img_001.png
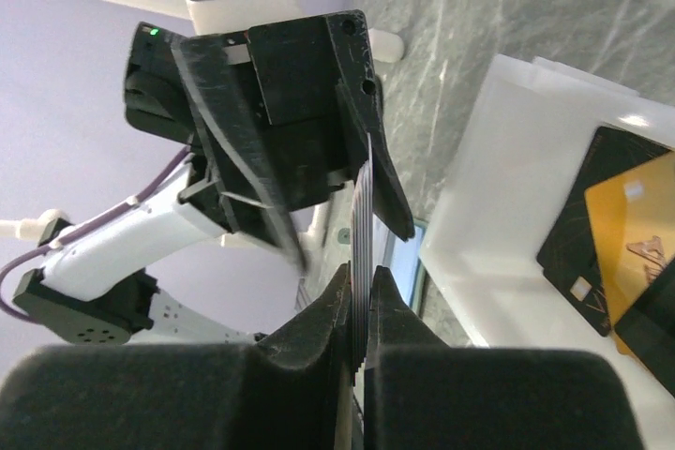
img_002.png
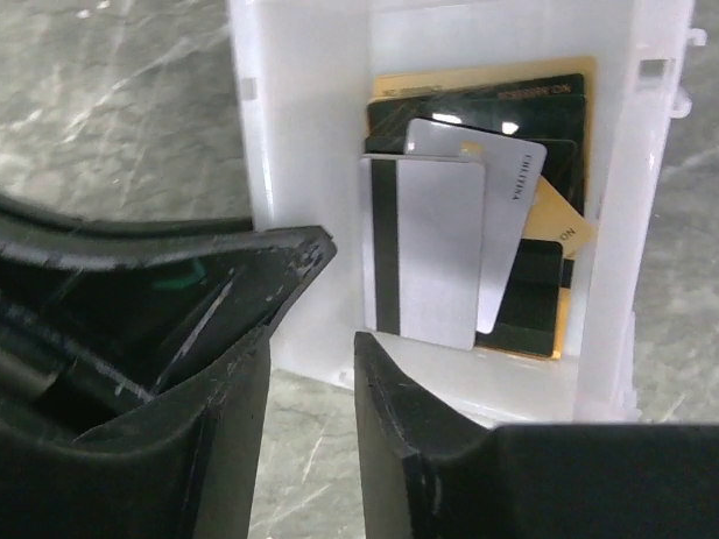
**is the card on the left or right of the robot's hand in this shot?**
right

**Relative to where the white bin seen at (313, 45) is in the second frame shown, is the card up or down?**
down

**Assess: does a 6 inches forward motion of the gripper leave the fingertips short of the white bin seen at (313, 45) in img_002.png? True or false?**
false

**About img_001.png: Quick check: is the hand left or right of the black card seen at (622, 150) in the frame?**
left

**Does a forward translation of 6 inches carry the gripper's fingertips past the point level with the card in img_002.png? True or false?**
true

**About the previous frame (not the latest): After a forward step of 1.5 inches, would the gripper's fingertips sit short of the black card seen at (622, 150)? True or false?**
true

